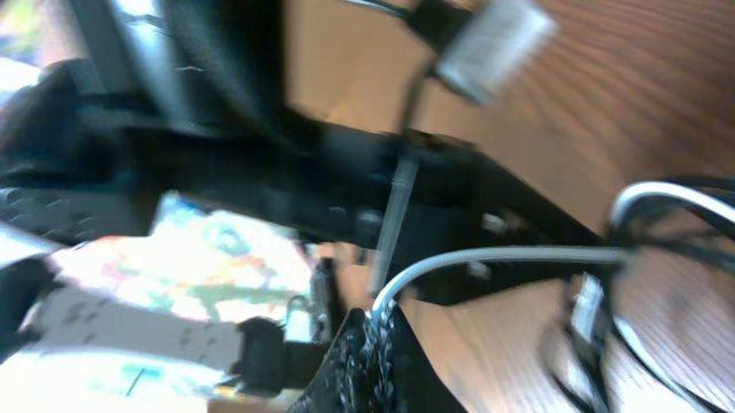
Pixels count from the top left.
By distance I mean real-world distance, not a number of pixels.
the point at (x=732, y=130) ↔ the point at (x=327, y=18) distance - 71.9 centimetres.
which farther the point at (x=327, y=18) vs the point at (x=54, y=339) - The point at (x=327, y=18).
the point at (x=153, y=199) range from camera - 15.4 centimetres.
depth of the point at (x=732, y=130) - 20.0 centimetres.
nearest pick (the point at (x=25, y=211), the point at (x=126, y=345)) - The point at (x=25, y=211).
distance camera to the point at (x=20, y=279) - 32.1 centimetres.
